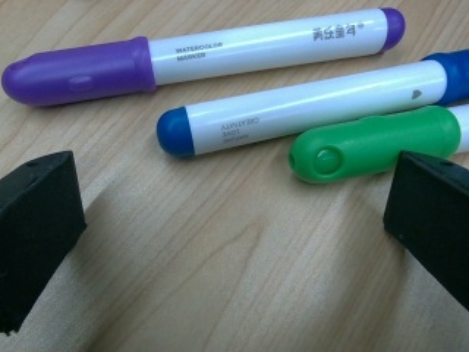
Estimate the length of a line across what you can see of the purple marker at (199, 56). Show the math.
Physical span: about 13.3 cm
Edge pixels: (4, 84), (403, 27)
Apparent span = sqrt((403 - 4)^2 + (84 - 27)^2) = 403 px
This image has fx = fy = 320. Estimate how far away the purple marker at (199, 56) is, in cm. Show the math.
Distance = focal length * physical span / apparent span = 320 * 13.3 / 403 = 10.6 cm
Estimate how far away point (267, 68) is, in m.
0.110
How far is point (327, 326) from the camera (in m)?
0.086
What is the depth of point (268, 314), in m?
0.087
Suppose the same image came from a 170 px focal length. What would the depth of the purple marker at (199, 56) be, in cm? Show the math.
Distance = focal length * physical span / apparent span = 170 * 13.3 / 403 = 5.6 cm
